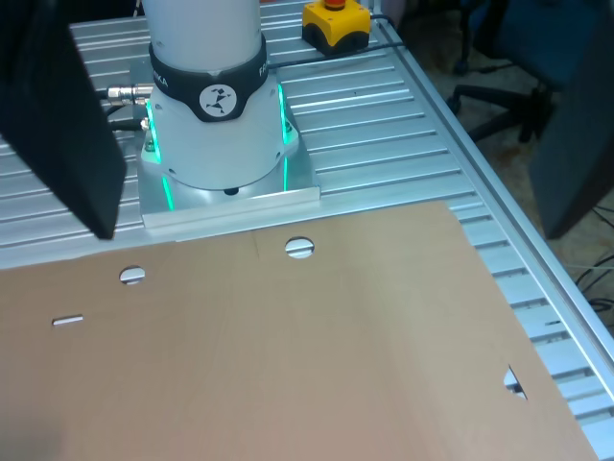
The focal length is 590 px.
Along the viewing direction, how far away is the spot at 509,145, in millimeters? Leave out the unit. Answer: 2075
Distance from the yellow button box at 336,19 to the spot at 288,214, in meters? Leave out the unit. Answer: 0.362
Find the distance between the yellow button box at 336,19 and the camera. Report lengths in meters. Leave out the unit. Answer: 0.874
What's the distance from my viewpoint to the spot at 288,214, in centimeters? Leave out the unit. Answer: 66.8
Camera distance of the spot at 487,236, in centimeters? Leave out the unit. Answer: 64.9
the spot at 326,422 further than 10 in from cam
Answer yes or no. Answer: Yes.
